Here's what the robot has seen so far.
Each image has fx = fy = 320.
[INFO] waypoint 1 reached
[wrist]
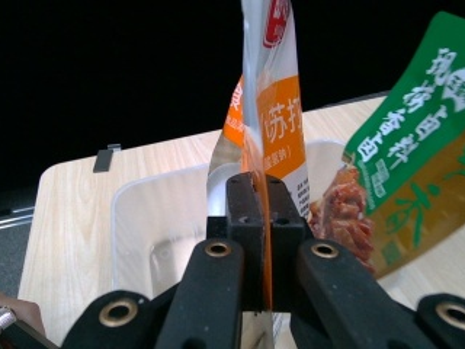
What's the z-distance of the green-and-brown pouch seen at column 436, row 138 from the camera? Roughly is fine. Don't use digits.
Twenty-one centimetres
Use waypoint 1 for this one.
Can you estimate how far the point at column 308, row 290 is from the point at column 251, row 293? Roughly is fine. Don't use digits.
Two centimetres
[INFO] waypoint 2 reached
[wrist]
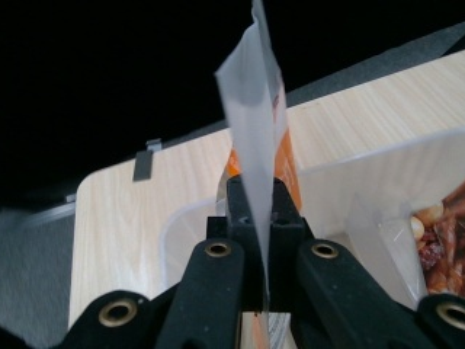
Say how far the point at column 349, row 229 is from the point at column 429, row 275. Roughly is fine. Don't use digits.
Seven centimetres
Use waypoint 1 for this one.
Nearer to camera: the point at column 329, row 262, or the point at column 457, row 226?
The point at column 329, row 262
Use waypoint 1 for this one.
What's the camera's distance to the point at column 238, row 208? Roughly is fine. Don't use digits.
Nine centimetres
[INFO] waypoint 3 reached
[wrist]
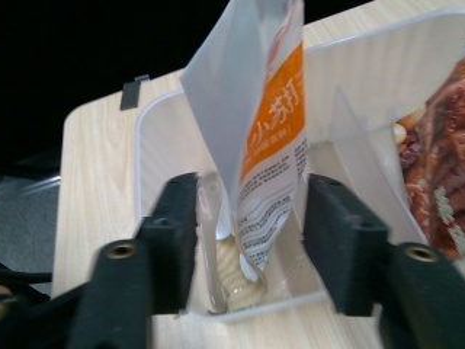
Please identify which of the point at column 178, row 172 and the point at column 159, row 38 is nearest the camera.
The point at column 178, row 172
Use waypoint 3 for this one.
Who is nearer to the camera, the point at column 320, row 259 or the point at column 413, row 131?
The point at column 320, row 259
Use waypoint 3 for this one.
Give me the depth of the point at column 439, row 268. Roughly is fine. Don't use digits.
Seven centimetres
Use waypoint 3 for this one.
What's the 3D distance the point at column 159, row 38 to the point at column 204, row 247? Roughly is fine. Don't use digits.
Sixty-seven centimetres
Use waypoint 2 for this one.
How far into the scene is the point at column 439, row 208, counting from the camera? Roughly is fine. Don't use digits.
Twenty-six centimetres
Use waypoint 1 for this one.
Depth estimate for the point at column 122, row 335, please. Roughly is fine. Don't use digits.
Five centimetres
